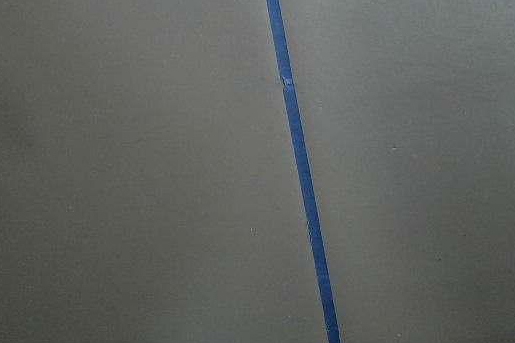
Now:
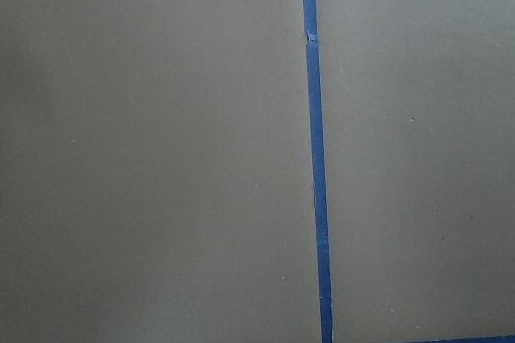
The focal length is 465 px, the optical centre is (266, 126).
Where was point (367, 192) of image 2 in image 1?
[360, 223]
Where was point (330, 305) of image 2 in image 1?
[338, 337]
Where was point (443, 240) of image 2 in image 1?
[440, 261]
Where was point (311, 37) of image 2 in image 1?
[287, 81]
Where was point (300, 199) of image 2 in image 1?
[296, 237]
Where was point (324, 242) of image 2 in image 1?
[324, 276]
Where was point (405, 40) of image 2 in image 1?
[377, 73]
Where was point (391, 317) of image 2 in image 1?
[399, 342]
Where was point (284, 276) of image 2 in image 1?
[290, 314]
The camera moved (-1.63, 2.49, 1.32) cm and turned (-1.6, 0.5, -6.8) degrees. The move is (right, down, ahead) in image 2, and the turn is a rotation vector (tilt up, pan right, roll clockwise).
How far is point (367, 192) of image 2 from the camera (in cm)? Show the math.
In image 1: (360, 223)
Lens distortion: small
With the camera's turn undone = (360, 223) rotated by (1.6, -0.5, 6.8) degrees = (344, 220)
Disparity in y = 220 − 192 = 28 px
Pixels from centre = 220 − 126 = 94 px
Depth = (focal length × move down − pixels from centre × move ahead) / disparity = (465 × 2.49 − 94 × 1.32) / 28 = (1157.85 − 124.08) / 28 = 1033.77 / 28 = 36.9 cm
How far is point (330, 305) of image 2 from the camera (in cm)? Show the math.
In image 1: (338, 337)
Lens distortion: small
With the camera's turn undone = (338, 337) rotated by (1.6, -0.5, 6.8) degrees = (309, 328)
Disparity in y = 328 − 305 = 23 px
Pixels from centre = 328 − 126 = 202 px
Depth = (focal length × move down − pixels from centre × move ahead) / disparity = (465 × 2.49 − 202 × 1.32) / 23 = (1157.85 − 266.64) / 23 = 891.21 / 23 = 38.7 cm
